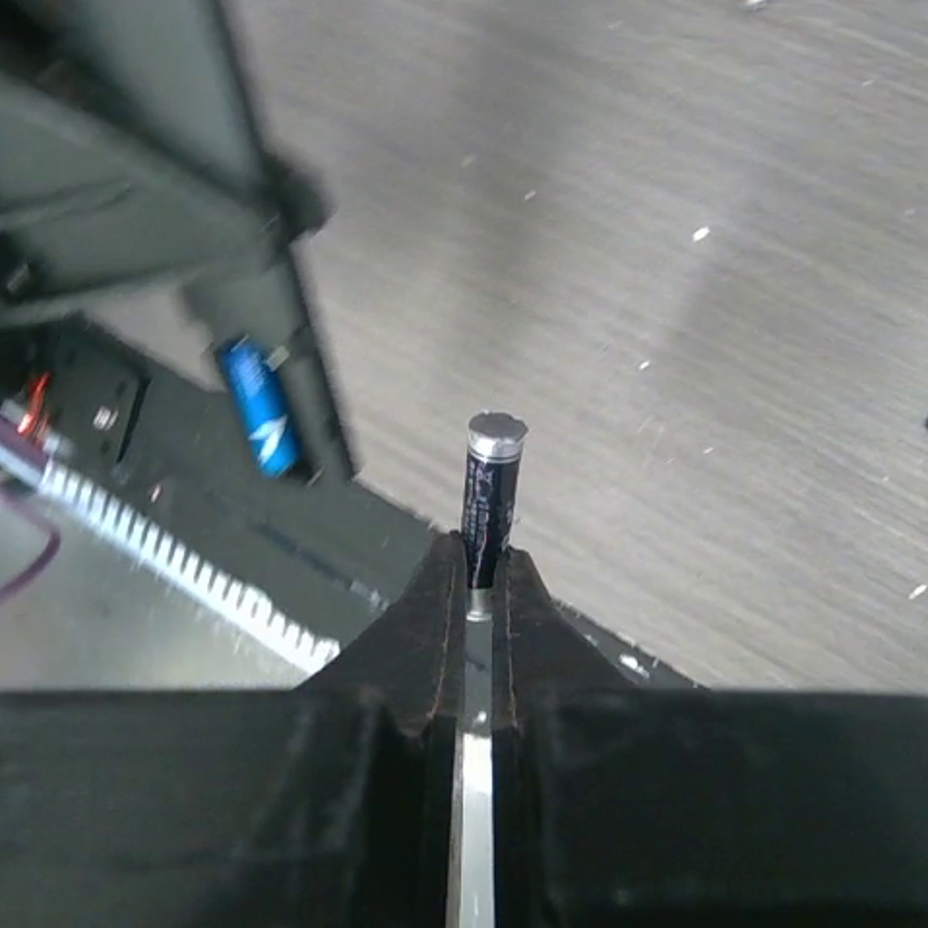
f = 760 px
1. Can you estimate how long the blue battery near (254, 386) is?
roughly 42 millimeters
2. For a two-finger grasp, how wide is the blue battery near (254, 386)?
roughly 15 millimeters
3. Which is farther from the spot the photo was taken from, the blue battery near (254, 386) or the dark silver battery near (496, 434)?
the blue battery
